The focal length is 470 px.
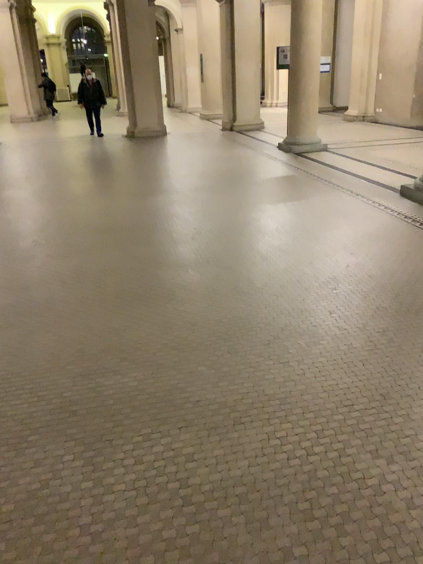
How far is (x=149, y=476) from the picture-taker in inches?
69.9

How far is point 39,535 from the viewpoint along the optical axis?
1.55 m

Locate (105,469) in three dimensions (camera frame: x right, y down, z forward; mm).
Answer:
(-407, 751, 1817)

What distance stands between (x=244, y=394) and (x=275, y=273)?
1455 millimetres

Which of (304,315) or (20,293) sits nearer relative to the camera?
(304,315)

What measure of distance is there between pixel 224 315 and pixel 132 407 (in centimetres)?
99

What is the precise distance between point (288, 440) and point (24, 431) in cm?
113

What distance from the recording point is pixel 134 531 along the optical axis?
154 centimetres

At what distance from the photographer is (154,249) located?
4070mm

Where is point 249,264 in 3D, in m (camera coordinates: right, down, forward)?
(0.30, -0.09, 3.68)

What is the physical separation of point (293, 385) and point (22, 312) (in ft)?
6.13

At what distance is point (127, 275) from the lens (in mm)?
3592

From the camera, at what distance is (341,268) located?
3.53 m

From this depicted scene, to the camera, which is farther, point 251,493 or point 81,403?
point 81,403

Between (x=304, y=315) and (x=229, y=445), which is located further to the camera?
(x=304, y=315)

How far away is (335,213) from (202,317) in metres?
2.53

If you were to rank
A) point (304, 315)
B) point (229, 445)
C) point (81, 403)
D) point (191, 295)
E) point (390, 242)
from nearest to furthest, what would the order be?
point (229, 445)
point (81, 403)
point (304, 315)
point (191, 295)
point (390, 242)

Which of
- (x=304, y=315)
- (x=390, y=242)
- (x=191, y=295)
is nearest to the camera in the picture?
(x=304, y=315)

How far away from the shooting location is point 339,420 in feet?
6.59

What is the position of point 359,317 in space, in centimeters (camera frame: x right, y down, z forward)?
(90, 25, 284)

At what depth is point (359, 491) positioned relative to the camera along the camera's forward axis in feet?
5.47

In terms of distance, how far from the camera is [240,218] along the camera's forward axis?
4742mm

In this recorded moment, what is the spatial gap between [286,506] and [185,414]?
2.07ft
